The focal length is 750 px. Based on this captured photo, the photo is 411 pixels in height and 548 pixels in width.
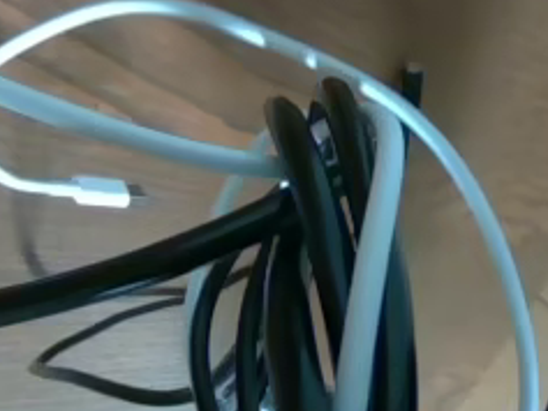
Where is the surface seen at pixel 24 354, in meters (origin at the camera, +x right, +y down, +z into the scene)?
(-0.106, 0.065, 0.336)

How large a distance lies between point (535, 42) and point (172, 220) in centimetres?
28.5

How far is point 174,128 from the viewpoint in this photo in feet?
1.045

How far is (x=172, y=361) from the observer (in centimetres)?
41.6

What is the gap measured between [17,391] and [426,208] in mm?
297

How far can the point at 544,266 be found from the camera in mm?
807

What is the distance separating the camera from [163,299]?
376 mm

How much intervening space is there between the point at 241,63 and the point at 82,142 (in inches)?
2.97

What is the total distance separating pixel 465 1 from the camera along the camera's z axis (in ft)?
1.336

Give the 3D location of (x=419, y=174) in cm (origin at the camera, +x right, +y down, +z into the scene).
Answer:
(9.6, -2.0, 48.7)

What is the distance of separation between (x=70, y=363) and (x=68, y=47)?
161 millimetres

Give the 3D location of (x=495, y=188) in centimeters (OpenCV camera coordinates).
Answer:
(17.7, -1.4, 58.5)

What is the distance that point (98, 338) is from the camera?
0.363 m

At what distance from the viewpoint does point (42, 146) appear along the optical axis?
281 mm

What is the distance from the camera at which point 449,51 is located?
42.5cm

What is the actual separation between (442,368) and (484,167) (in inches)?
11.53

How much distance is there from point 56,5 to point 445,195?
1.119ft

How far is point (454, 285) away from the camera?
0.648m
